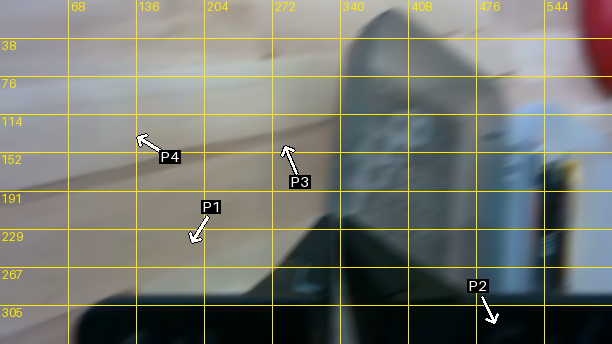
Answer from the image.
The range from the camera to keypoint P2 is 3.5 centimetres.
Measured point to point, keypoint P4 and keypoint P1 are 5.1 centimetres apart.
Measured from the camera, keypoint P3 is 16.0 centimetres away.
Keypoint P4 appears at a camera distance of 13.1 centimetres.
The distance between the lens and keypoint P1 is 13.7 centimetres.
